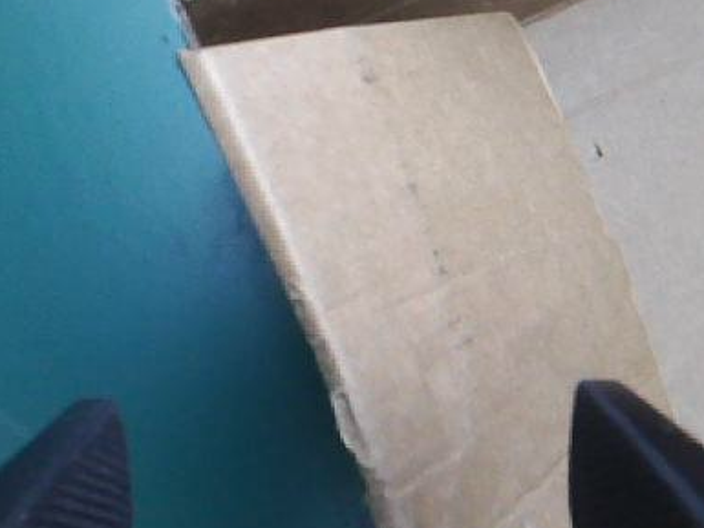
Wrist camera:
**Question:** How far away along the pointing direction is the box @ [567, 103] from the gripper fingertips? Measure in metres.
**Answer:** Roughly 0.126 m.

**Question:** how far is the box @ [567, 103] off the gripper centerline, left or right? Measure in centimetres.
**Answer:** Right: 5.8 cm.

